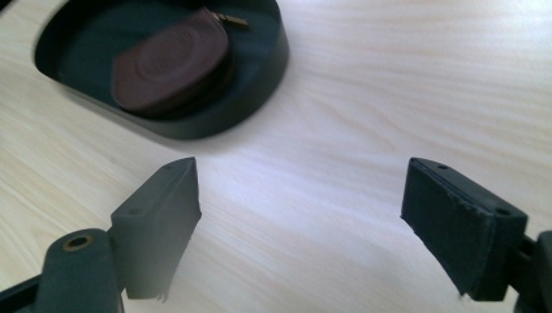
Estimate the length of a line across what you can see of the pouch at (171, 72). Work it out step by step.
Actual size: about 10.0 cm
Edge pixels: (118, 102), (229, 42)
Apparent size = sqrt((229 - 118)^2 + (102 - 42)^2) = 126 px
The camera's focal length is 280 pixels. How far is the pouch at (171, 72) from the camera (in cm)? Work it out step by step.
Distance = focal length * actual size / apparent size = 280 * 10.0 / 126 = 22.2 cm
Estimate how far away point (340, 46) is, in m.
0.227
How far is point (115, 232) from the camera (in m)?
0.066
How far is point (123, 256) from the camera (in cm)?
6.7
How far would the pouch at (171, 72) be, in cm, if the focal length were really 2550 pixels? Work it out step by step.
Distance = focal length * actual size / apparent size = 2550 * 10.0 / 126 = 202.4 cm
